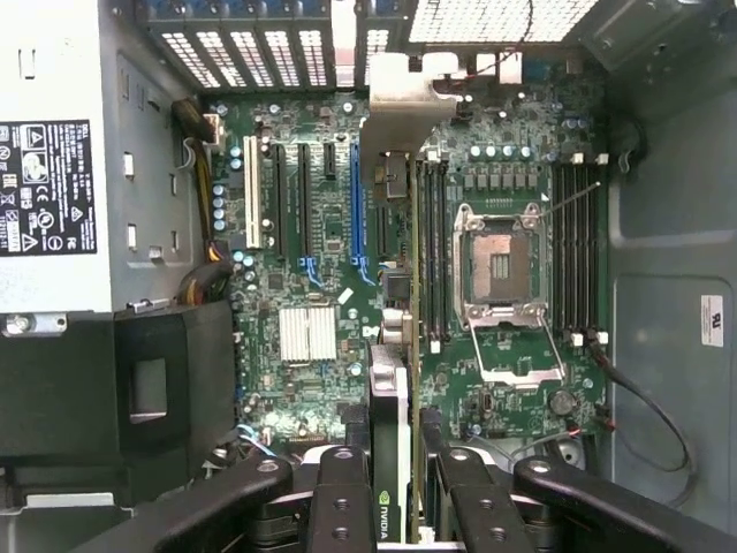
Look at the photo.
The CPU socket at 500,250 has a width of 77 millimetres.
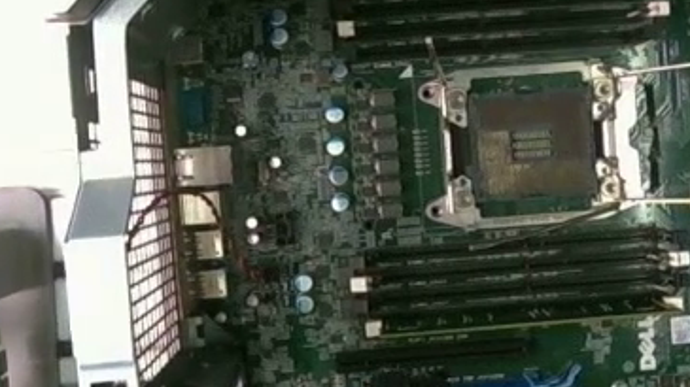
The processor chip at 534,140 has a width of 57 millimetres.
